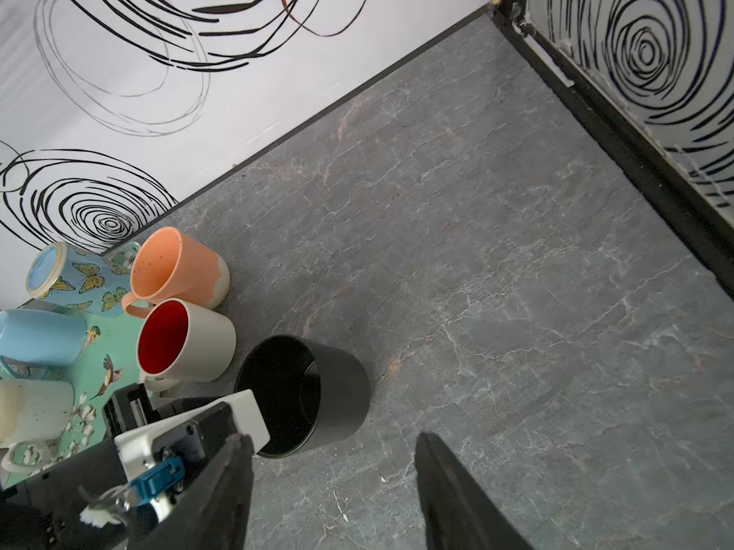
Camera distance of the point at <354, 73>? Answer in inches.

18.6 in

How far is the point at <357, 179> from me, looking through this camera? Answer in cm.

40.6 cm

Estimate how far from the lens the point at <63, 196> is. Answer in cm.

49.4 cm

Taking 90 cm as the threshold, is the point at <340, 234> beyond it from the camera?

no

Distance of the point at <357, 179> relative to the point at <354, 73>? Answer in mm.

185 mm

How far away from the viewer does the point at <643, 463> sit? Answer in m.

0.238 m

